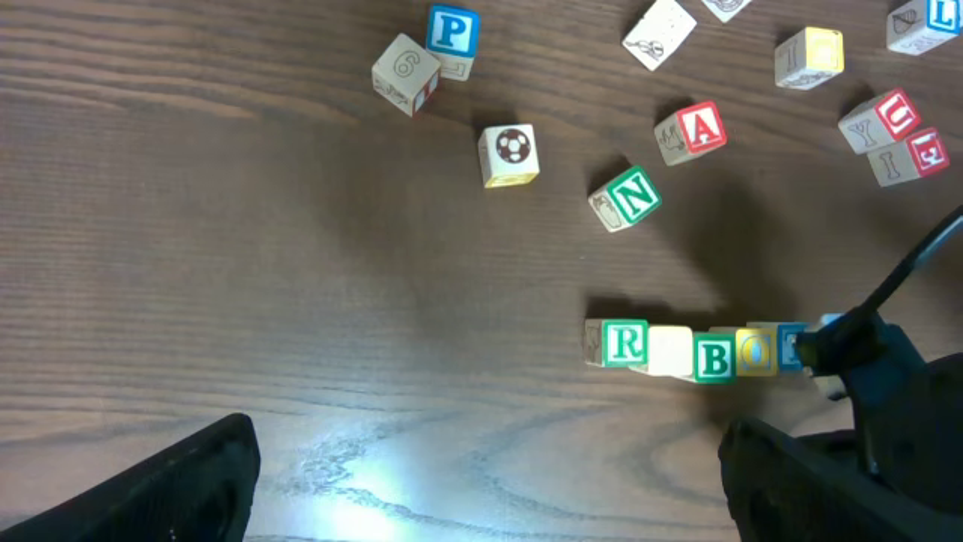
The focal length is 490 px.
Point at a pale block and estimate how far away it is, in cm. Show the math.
Location: (668, 353)
Edge pixels: (668, 375), (673, 326)
Size in pixels = sqrt((673 - 668)**2 + (375 - 326)**2) = 49 px
True size ~ 3.0 cm
Depth = focal length * true size / size in pixels = 490 * 3.0 / 49 = 30.0 cm
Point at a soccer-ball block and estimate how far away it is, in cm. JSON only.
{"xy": [510, 154], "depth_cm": 29.4}
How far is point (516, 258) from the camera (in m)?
0.322
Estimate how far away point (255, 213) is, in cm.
29.8
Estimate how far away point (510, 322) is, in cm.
31.8
